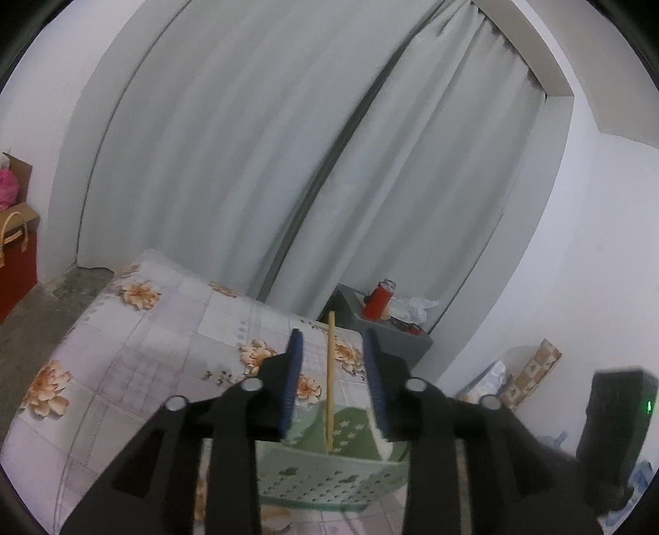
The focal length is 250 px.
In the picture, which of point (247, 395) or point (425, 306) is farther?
point (425, 306)

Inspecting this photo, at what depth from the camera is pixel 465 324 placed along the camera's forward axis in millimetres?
1271

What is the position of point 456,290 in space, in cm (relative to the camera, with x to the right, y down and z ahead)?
(76.7, 7.7, 140.7)

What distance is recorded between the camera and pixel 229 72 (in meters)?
0.666

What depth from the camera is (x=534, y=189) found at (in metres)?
1.059

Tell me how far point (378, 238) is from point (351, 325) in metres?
0.471

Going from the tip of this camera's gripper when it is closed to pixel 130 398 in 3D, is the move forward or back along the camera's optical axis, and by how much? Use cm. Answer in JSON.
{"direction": "forward", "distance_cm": 7.6}

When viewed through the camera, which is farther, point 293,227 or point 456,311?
point 456,311

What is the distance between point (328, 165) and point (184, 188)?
0.570m

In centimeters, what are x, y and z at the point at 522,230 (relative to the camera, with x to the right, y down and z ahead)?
(107.7, -26.5, 109.7)

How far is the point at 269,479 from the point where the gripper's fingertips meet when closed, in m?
0.156

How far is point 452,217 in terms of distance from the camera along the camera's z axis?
4.155 feet

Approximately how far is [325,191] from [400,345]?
2.633 feet

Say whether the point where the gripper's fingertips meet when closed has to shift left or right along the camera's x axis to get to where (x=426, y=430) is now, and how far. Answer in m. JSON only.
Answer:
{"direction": "right", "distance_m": 0.026}

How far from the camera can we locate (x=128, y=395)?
20.8 centimetres

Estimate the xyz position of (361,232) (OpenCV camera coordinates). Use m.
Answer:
(0.131, -0.187, 1.041)

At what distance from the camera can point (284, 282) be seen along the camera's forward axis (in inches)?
40.13

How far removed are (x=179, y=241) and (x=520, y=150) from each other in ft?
6.415

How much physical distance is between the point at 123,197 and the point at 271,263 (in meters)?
0.725

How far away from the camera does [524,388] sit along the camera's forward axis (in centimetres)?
109.1

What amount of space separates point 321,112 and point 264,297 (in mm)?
804

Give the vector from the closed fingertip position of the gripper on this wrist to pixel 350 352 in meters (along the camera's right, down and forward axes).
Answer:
(0.052, 0.150, 0.481)

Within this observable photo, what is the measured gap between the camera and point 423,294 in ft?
4.693

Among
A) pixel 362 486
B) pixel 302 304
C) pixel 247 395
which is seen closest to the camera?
pixel 247 395

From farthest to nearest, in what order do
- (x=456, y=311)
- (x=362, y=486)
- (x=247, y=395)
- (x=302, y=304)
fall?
(x=456, y=311)
(x=302, y=304)
(x=362, y=486)
(x=247, y=395)

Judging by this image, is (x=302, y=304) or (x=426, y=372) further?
(x=426, y=372)

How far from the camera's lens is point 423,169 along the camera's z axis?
1116 millimetres
